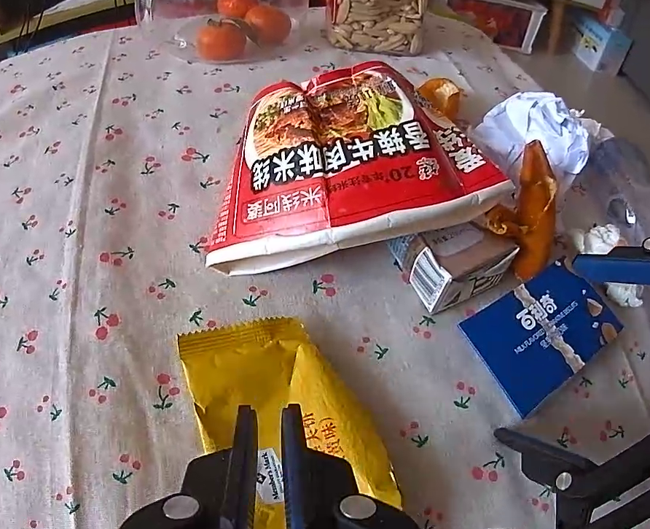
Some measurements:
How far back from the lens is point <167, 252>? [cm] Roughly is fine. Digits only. 23
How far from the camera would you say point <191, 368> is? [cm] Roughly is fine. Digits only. 18
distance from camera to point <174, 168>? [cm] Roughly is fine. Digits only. 27
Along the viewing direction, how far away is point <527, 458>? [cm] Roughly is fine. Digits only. 17
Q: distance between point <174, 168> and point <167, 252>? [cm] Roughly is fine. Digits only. 7
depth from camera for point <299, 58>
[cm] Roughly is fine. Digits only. 35
